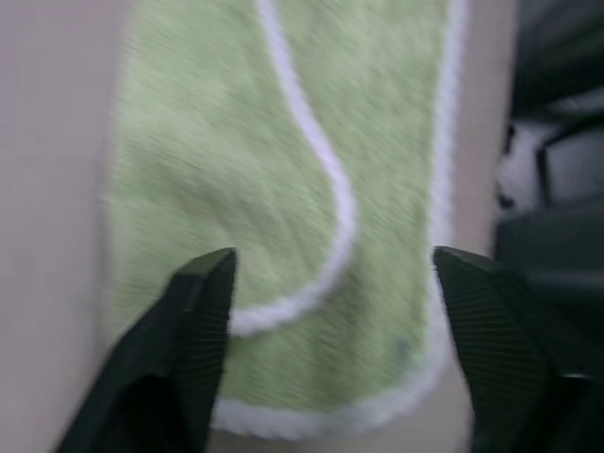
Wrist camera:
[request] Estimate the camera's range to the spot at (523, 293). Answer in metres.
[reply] Roughly 0.071 metres.
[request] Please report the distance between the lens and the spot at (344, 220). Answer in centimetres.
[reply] Roughly 14.8 centimetres.
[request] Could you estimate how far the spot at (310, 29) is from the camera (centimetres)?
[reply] Roughly 17.5 centimetres.
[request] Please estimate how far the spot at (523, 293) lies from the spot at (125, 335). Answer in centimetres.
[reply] Roughly 7.5 centimetres.
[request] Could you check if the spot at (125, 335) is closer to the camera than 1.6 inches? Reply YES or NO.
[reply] NO.
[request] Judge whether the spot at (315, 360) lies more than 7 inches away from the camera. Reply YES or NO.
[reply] NO.
